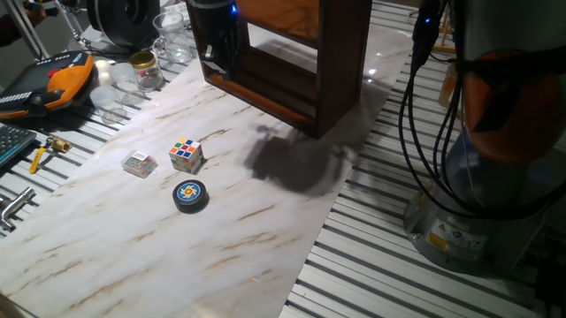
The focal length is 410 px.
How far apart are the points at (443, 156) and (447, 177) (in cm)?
4.0
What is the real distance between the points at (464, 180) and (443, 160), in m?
0.054
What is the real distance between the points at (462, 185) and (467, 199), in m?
0.024
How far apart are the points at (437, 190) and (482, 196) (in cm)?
7.7
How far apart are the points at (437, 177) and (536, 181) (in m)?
0.152
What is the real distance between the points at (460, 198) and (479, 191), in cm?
3.2
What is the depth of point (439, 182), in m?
0.704
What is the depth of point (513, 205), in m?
0.655
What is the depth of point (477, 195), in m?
0.659
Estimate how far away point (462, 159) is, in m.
0.679
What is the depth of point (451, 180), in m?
0.683
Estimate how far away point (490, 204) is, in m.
0.654
